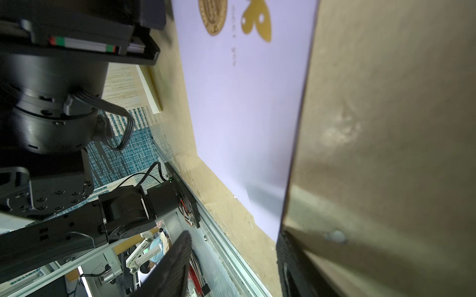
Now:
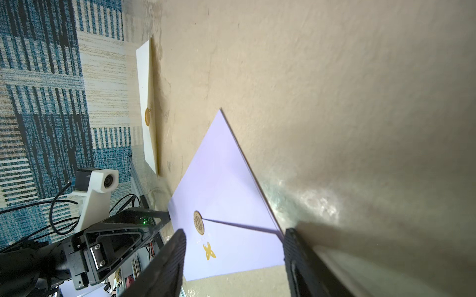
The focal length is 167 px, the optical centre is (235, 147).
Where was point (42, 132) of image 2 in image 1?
hidden
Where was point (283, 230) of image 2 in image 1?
moved
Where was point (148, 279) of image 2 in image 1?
on the gripper
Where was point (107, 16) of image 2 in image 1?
out of view
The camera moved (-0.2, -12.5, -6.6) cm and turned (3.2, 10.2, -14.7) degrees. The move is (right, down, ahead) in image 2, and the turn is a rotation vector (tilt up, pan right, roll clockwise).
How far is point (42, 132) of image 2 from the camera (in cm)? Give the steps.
In image 1: hidden, so can't triangulate
Depth by eye ≈ 47.4 cm
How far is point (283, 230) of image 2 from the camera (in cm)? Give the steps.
In image 1: it moved, so can't triangulate
Depth by eye ≈ 10.1 cm
